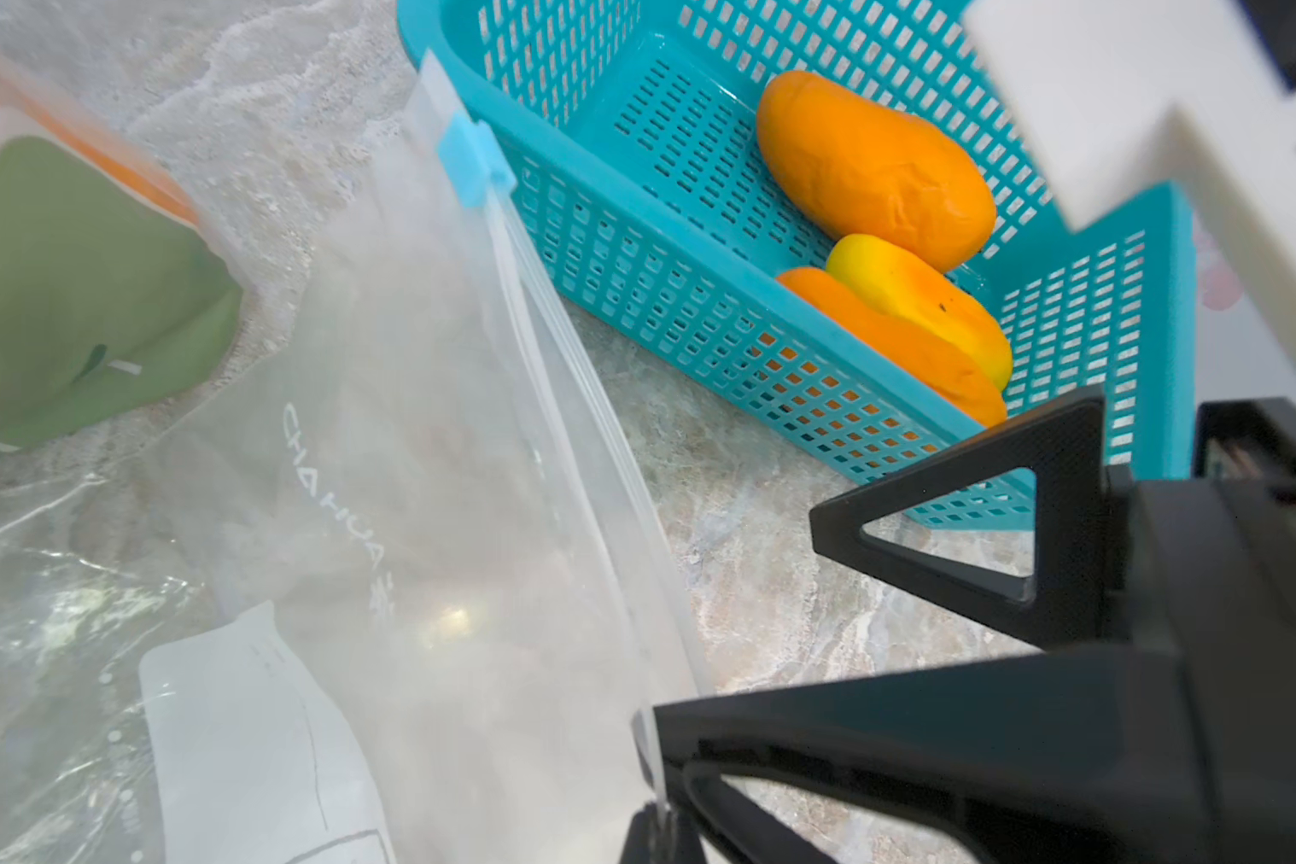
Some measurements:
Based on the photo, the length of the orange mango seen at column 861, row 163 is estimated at 15.1 cm.
